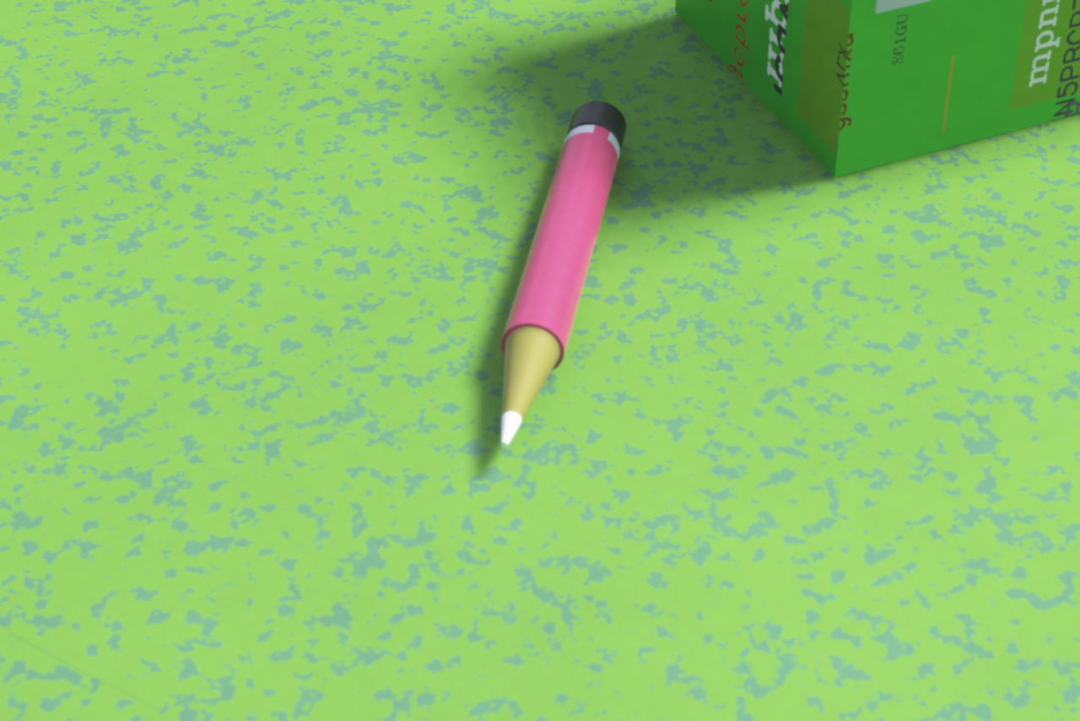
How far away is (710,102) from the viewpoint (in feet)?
1.400

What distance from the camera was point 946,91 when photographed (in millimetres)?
401

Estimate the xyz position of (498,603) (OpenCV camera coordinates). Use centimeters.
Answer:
(-0.7, 3.8, 31.4)

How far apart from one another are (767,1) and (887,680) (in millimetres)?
164

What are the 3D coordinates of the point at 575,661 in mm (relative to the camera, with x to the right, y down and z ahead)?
(5, 46, 304)

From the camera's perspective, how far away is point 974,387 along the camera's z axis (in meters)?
0.353

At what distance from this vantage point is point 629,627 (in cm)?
30.9

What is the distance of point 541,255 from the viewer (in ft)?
1.202

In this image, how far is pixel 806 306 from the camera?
37.1 centimetres

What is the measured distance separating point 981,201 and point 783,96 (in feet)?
0.155

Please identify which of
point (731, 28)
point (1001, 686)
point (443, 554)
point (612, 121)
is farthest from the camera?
point (731, 28)

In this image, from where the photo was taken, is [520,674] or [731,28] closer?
[520,674]

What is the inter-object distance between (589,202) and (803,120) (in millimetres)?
56

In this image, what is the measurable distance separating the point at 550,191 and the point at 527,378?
0.183 ft

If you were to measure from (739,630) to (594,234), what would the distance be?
9.7cm

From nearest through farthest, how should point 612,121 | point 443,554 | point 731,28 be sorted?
point 443,554, point 612,121, point 731,28

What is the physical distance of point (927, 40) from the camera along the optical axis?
1.283 ft

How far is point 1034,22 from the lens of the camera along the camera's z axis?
0.399 metres

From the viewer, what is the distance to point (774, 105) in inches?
16.52

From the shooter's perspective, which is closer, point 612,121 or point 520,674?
point 520,674

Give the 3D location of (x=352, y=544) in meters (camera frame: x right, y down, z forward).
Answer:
(-0.030, 0.030, 0.324)

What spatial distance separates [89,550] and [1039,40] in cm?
21.2
